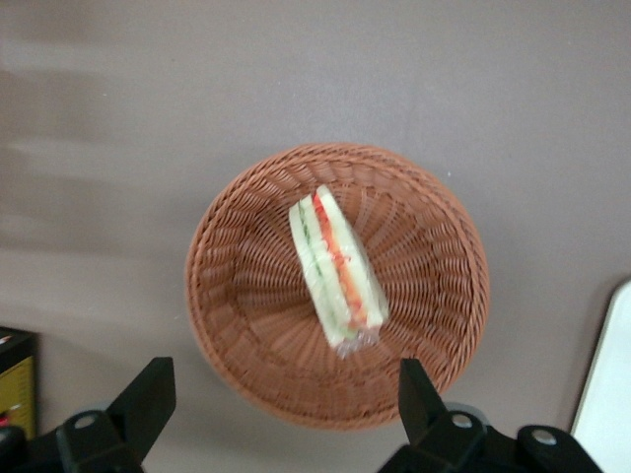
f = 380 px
Should the robot move its gripper left or right to line up with the sandwich at pixel 336,271? Answer: right
Given the fingertips' 10cm straight-line range, does the basket at pixel 227,296 lie out of range? Answer: yes
Does pushing the gripper 11cm ahead make its fingertips undershoot the sandwich at pixel 336,271? Answer: yes
